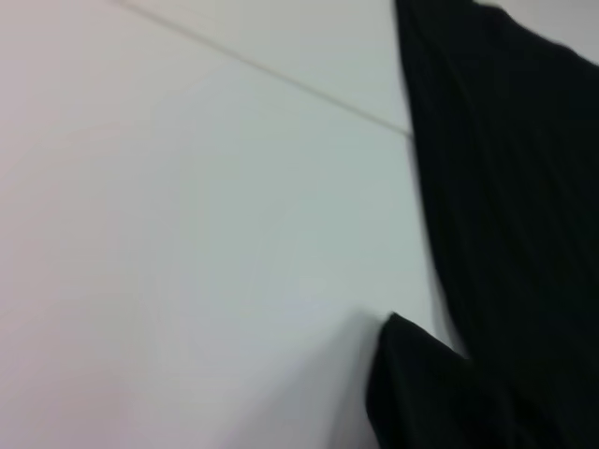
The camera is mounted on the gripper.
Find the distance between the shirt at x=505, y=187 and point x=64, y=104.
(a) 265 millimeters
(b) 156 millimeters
a
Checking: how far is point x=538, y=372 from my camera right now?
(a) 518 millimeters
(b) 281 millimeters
b
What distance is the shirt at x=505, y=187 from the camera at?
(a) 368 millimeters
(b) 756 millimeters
a
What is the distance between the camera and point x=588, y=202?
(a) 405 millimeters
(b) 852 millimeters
a
